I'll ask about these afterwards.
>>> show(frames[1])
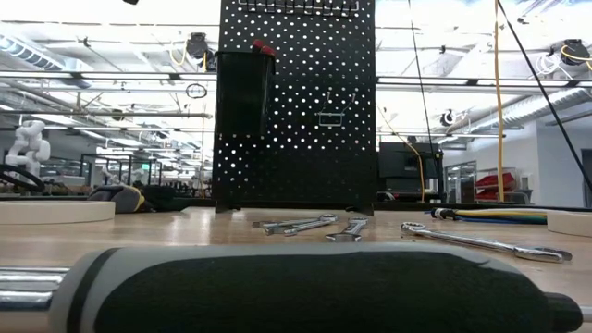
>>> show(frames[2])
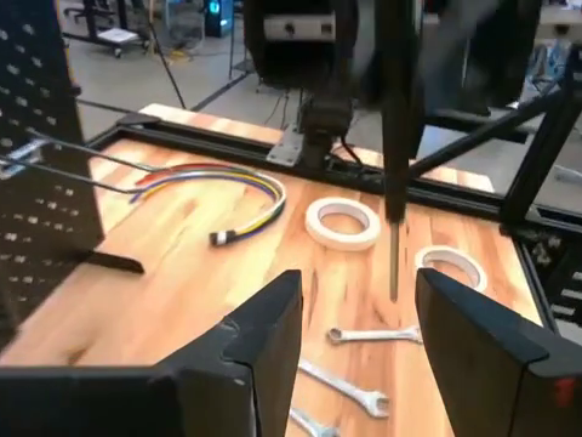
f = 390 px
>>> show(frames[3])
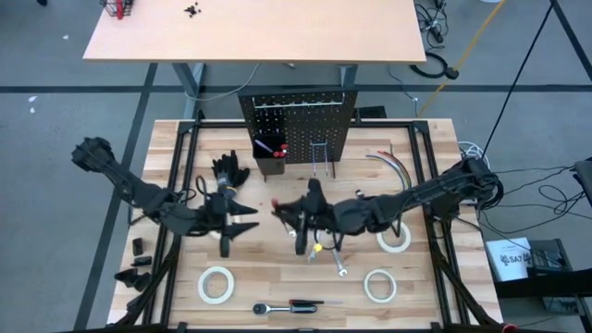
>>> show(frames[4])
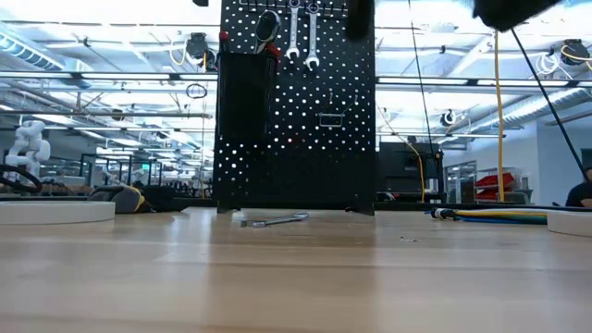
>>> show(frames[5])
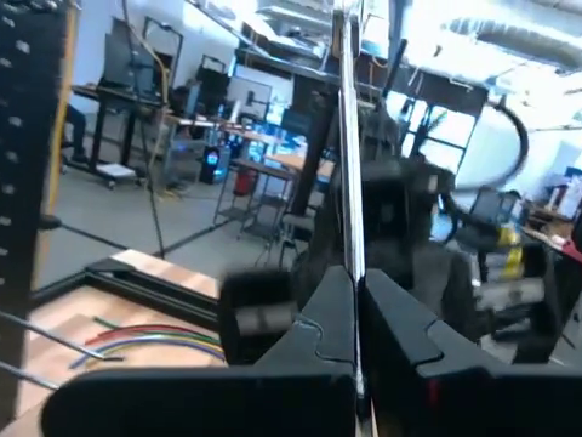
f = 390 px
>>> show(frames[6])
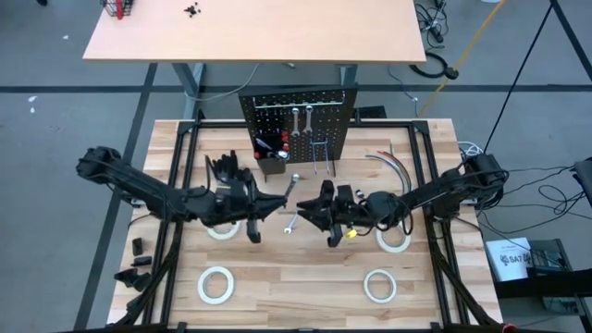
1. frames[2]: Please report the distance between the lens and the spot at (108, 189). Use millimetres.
The spot at (108, 189) sits about 621mm away.
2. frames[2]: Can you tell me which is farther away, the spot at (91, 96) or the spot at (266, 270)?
My answer is the spot at (91, 96).
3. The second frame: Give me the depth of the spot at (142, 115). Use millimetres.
About 808mm from the camera.
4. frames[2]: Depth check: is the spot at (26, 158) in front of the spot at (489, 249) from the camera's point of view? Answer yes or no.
Yes
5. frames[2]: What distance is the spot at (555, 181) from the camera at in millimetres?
Depth: 2800mm.
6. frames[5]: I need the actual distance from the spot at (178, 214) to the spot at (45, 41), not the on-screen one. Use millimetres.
Close to 3839mm.
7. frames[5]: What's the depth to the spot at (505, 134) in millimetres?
Roughly 4190mm.
